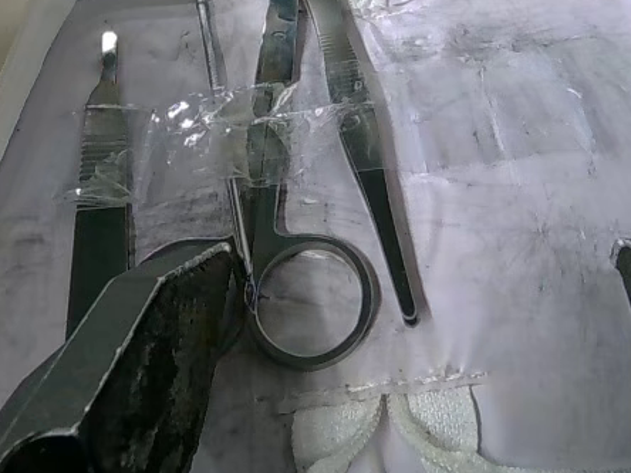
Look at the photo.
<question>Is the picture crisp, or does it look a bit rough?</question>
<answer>A bit soft and grainy</answer>
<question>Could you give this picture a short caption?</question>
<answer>Metal instruments taped to a pale surface</answer>
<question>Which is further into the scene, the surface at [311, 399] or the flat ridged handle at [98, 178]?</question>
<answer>The flat ridged handle at [98, 178].</answer>
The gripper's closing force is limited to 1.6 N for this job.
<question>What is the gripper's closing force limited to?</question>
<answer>The closing force is limited to 1.6 N.</answer>
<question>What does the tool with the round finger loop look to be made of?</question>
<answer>Shiny metal, probably steel</answer>
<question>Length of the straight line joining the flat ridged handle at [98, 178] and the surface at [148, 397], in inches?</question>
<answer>2.8 inches.</answer>
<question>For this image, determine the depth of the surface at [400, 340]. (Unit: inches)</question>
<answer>3.7 inches.</answer>
